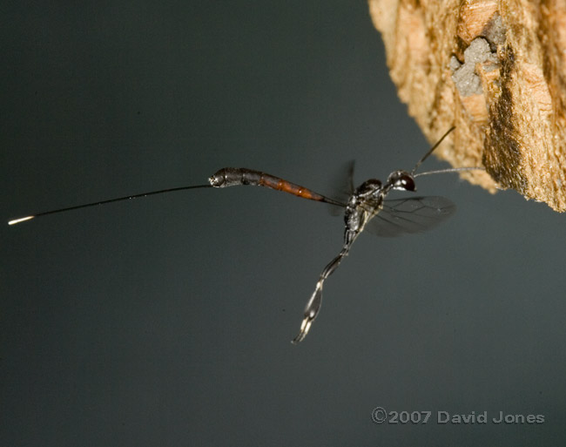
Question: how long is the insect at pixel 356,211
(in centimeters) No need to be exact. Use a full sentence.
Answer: The object referred to as the insect at pixel 356,211 is roughly 3 centimeters long.

